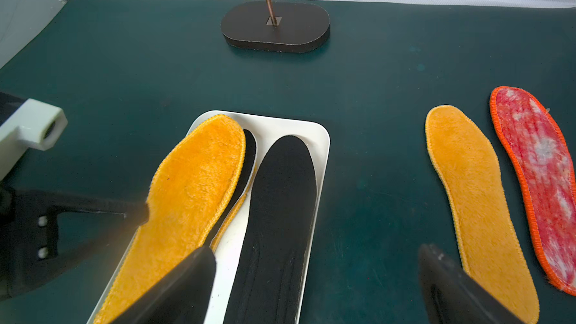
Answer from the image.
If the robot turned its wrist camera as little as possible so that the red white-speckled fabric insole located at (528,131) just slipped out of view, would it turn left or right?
Left.
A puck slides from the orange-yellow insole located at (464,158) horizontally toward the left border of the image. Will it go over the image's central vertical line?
Yes.
